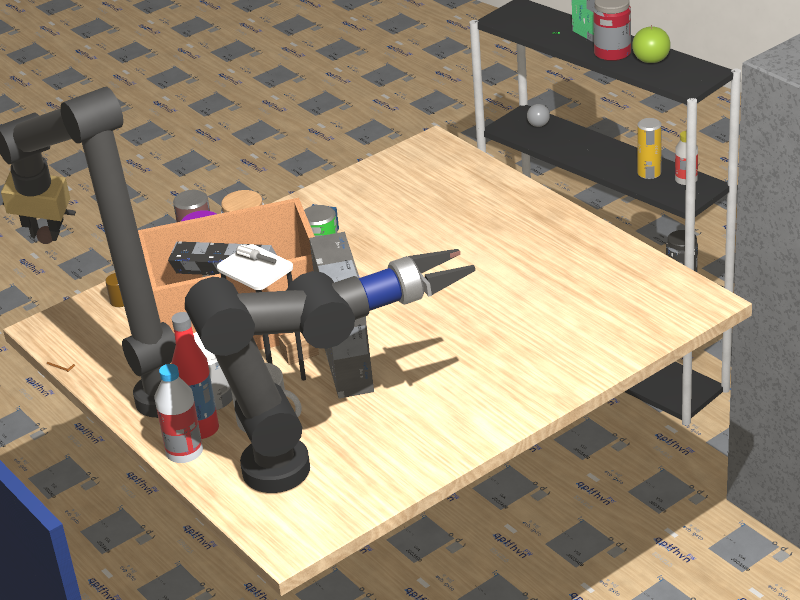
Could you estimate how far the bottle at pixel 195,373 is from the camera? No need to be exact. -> 294 cm
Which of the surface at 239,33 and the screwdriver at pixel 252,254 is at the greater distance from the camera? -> the surface at 239,33
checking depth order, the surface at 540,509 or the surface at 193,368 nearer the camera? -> the surface at 193,368
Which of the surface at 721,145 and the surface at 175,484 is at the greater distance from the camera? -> the surface at 721,145
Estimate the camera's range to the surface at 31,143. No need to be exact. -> 301 cm
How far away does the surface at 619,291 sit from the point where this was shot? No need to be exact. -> 326 cm
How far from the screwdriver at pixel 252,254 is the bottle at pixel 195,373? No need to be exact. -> 22 cm
